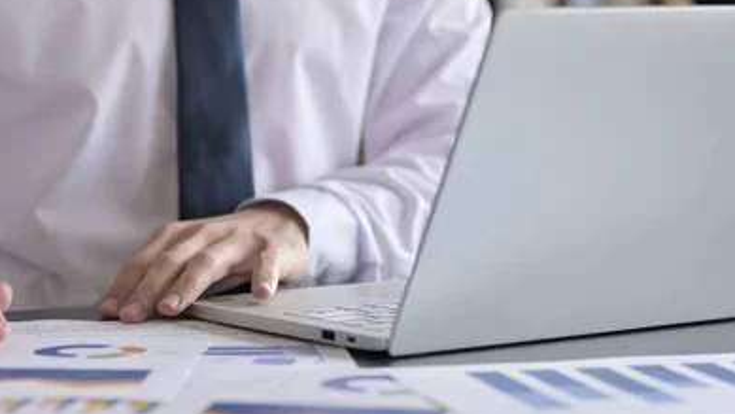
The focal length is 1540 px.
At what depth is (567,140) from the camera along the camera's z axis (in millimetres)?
859

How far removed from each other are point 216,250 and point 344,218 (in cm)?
24

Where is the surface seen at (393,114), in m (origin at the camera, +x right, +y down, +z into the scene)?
(0.03, -0.10, 1.60)

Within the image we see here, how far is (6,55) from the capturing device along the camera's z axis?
4.64 ft

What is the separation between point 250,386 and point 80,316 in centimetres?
31

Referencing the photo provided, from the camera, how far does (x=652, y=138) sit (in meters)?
0.90

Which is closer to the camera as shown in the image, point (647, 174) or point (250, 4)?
point (647, 174)

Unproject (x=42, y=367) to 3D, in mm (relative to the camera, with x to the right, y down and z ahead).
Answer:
(-185, 91, 867)

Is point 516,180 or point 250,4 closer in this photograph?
point 516,180

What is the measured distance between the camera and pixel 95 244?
1446 mm

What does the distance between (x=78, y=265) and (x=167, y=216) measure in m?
0.10

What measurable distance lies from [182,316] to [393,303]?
0.15 meters

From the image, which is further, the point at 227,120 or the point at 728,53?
the point at 227,120

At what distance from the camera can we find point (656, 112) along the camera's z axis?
89cm

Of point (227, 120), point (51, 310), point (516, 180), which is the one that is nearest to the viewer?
point (516, 180)

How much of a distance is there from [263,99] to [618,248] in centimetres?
62

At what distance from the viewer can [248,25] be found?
1.49m

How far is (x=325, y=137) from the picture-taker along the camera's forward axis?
1.56m

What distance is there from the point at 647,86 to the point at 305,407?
0.91ft

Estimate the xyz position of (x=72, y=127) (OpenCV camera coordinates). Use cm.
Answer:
(-28, -7, 144)

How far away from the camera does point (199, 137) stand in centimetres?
138

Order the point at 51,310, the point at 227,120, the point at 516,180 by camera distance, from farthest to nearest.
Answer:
the point at 227,120 > the point at 51,310 > the point at 516,180

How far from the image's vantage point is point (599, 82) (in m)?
0.85
